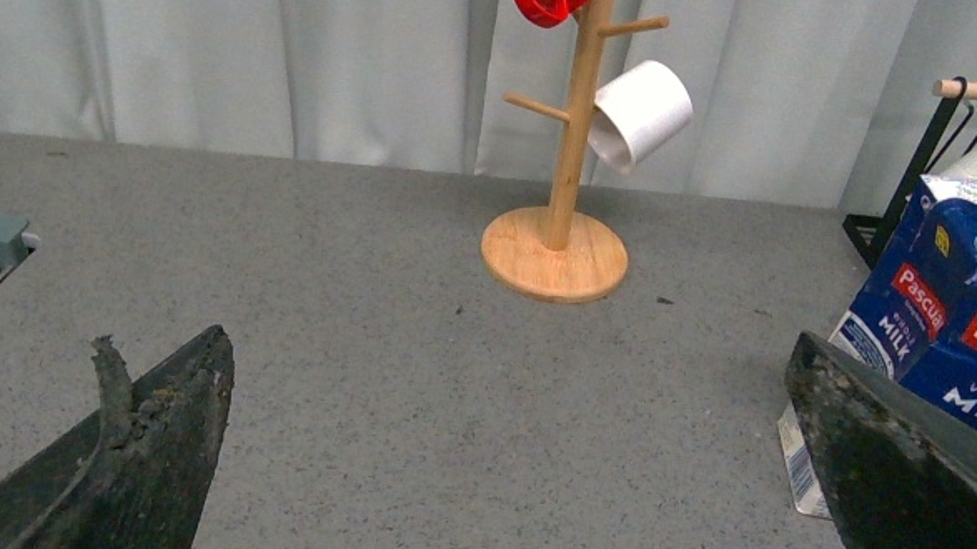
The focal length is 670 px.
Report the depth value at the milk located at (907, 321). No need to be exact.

342 mm.

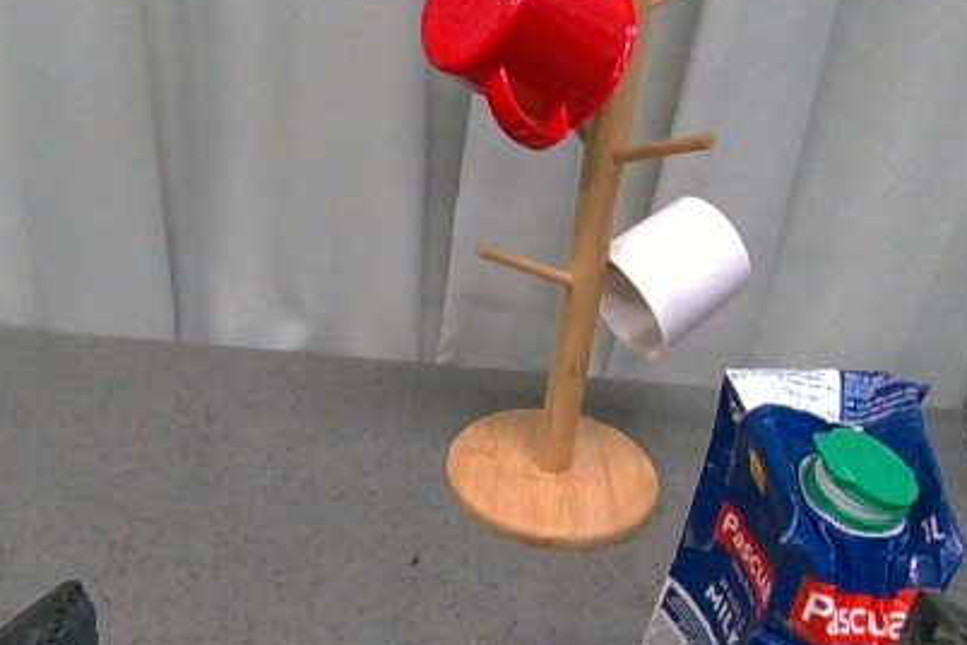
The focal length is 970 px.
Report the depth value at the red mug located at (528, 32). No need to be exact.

399 mm.

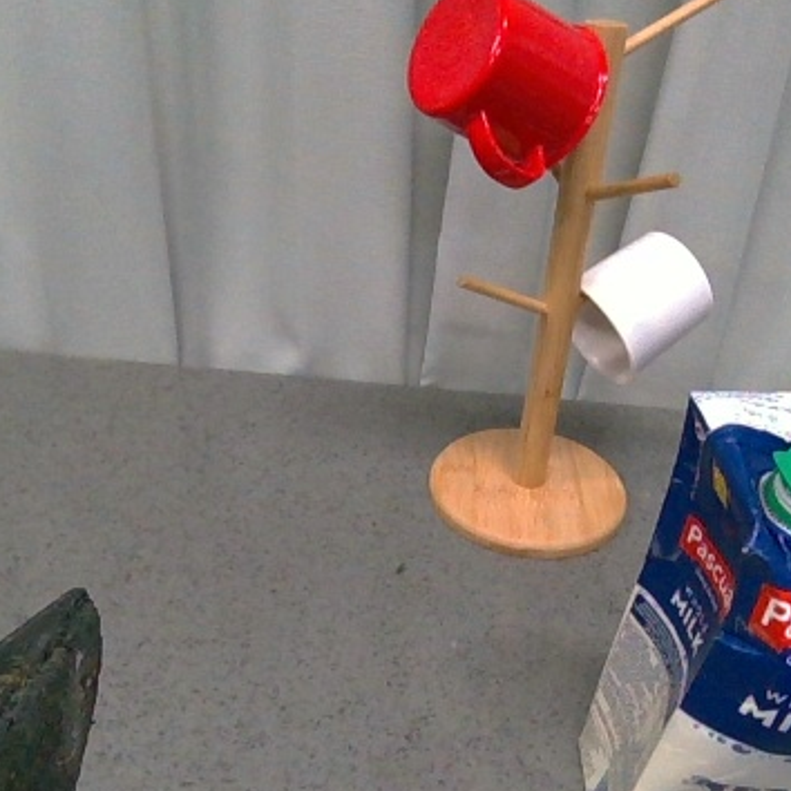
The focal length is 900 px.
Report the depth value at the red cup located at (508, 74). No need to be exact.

398 mm.

